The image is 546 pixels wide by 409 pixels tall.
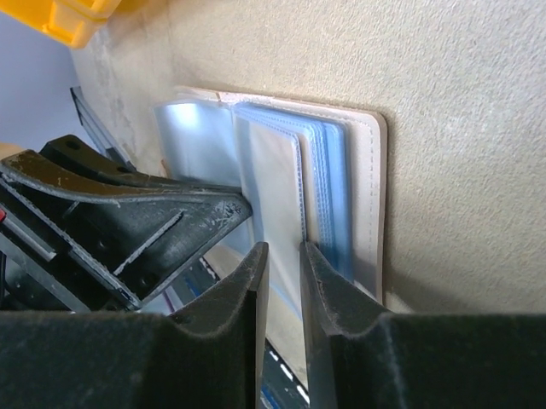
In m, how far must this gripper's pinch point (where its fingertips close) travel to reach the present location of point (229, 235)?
0.092

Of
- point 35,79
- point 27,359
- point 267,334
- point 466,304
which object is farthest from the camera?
point 35,79

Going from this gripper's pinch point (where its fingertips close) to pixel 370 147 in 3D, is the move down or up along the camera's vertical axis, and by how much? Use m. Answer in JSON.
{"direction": "up", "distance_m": 0.036}

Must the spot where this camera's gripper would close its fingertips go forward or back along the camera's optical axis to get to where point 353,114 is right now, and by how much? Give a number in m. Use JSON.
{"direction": "back", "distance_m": 0.032}

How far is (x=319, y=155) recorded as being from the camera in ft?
0.428

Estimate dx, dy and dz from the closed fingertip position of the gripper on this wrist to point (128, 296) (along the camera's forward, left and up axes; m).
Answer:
(0.047, 0.080, -0.030)

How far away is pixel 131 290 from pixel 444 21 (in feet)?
0.597

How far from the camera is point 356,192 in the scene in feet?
0.421

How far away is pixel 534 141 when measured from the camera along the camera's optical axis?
78 mm

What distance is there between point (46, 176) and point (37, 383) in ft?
0.599

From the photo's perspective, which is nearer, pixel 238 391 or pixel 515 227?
pixel 238 391

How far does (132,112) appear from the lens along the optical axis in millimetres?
357

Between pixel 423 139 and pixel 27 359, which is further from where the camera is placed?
pixel 423 139

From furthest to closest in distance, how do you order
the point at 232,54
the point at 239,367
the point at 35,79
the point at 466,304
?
the point at 35,79 > the point at 232,54 > the point at 466,304 > the point at 239,367

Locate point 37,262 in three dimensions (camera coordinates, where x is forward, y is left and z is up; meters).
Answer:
(0.186, 0.116, -0.029)

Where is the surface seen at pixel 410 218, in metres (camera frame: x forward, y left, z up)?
(0.116, -0.044, -0.004)

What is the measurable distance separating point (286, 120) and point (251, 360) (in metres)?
0.092

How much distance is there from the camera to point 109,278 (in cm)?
19.2

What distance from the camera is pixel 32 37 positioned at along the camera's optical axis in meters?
0.538

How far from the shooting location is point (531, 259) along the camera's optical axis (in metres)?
0.087

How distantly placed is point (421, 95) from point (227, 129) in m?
0.109

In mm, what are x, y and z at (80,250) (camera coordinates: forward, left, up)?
(191, 97, -24)

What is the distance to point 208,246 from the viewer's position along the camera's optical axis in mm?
193

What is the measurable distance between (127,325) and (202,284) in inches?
12.85

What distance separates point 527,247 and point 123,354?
9.3cm

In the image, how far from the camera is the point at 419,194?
109 millimetres

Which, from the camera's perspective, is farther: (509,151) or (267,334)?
(267,334)
